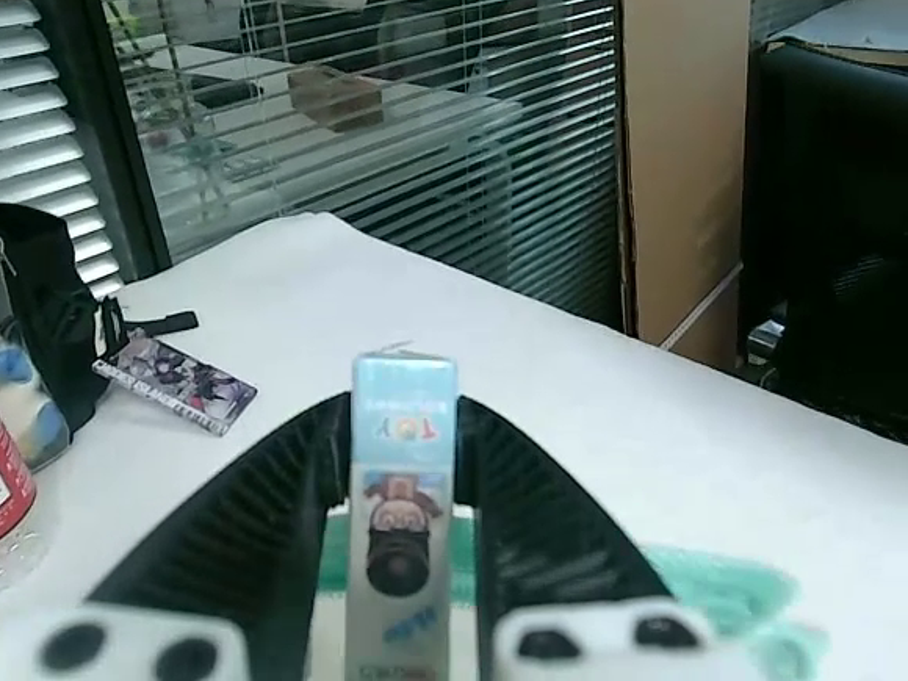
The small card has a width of 3.7 cm.
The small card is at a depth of 45.3 cm.
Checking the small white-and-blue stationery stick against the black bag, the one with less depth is the small white-and-blue stationery stick.
